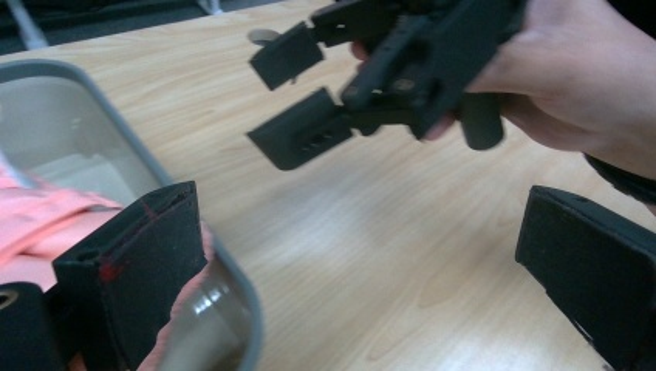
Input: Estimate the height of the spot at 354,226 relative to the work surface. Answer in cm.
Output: 0.0 cm
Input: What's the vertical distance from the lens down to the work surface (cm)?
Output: 24.7 cm
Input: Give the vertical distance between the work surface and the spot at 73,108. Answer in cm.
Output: 5.4 cm
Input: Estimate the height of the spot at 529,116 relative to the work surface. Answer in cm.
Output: 14.7 cm
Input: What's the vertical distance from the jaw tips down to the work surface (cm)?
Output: 15.8 cm
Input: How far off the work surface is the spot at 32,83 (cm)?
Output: 7.6 cm
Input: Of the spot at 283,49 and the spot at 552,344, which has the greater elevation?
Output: The spot at 283,49
